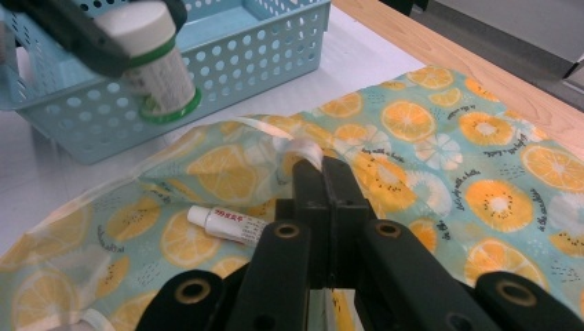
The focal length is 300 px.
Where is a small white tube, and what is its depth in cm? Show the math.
Position in the image: (227, 224)
Edge pixels: (222, 238), (229, 211)
Span in the image = √((229 - 222)² + (238 - 211)²) = 28 px
Actual span ≈ 2.0 cm
Depth = focal length · actual span / span in the image = 300 · 2.0 / 28 = 21.4 cm
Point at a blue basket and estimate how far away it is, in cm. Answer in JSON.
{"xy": [249, 40], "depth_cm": 26.9}
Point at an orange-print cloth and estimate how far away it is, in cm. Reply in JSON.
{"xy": [464, 174], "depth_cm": 25.5}
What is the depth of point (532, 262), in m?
0.21
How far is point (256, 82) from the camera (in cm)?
31.1
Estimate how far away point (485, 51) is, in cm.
144.2
